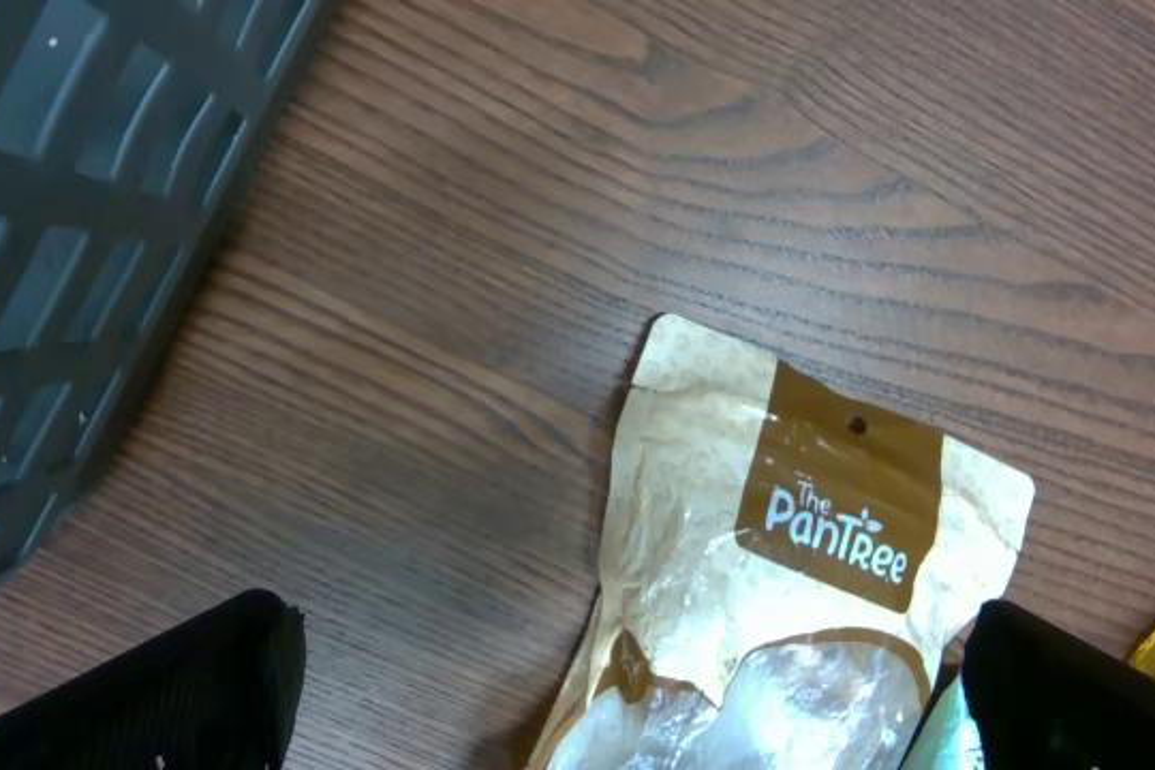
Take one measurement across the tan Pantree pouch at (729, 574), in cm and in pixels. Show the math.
Real size ≈ 12.3 cm
Opposite edges: (601, 541), (953, 633)
Size in the image = √((953 - 601)² + (633 - 541)²) = 364 px
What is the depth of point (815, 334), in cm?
24.2
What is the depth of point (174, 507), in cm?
22.7
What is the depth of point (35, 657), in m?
0.23
